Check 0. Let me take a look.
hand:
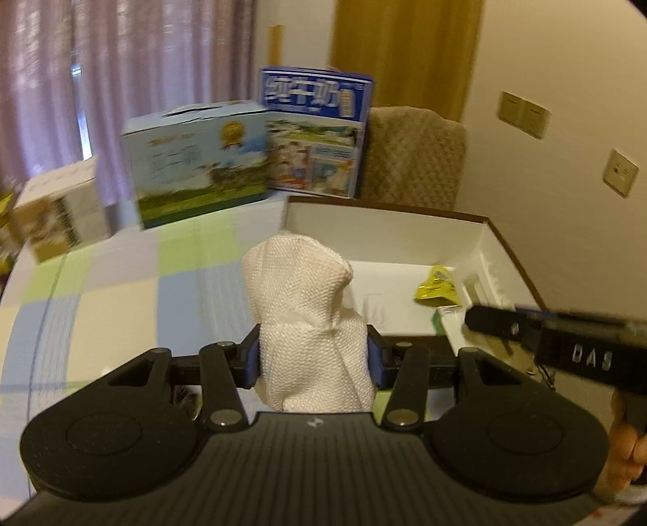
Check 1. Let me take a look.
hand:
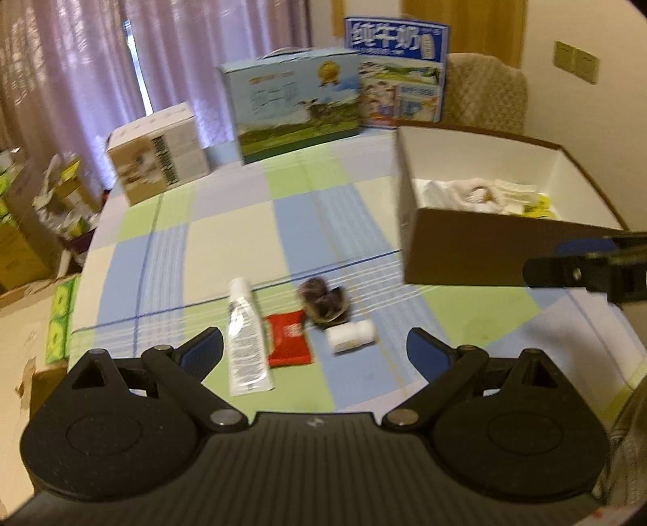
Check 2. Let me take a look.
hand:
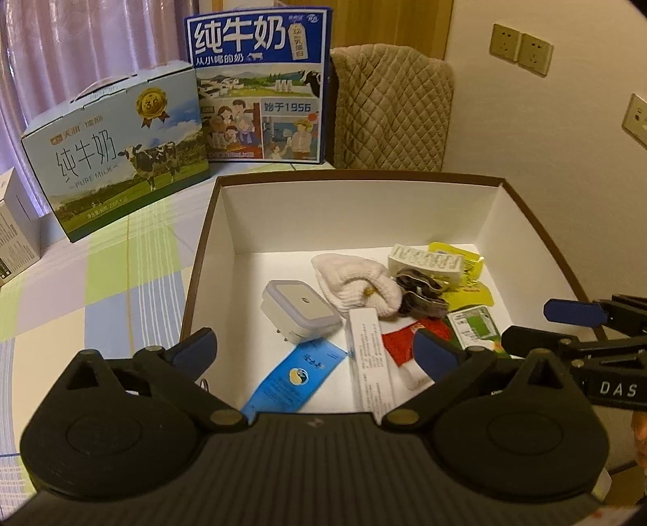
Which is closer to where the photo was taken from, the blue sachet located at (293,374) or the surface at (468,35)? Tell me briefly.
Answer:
The closer one is the blue sachet located at (293,374).
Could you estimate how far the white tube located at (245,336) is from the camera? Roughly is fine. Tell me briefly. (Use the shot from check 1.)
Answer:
Approximately 32 centimetres.
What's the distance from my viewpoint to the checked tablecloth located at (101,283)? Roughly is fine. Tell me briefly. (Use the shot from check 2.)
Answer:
33 centimetres from the camera.
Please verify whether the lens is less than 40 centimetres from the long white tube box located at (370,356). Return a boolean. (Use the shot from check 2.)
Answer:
true
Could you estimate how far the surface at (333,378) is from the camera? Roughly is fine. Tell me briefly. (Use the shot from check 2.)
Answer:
Roughly 27 centimetres from the viewpoint.
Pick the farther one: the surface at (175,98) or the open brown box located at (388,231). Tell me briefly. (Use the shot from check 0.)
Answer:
It's the surface at (175,98).
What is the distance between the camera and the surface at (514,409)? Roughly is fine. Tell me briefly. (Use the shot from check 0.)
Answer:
Close to 5 centimetres.
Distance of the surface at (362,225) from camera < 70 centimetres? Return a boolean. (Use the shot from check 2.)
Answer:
true
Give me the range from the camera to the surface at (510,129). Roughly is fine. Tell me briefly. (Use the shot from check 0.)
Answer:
Estimated at 70 centimetres.
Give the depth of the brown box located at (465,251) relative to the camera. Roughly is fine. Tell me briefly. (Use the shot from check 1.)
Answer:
I'd estimate 31 centimetres.
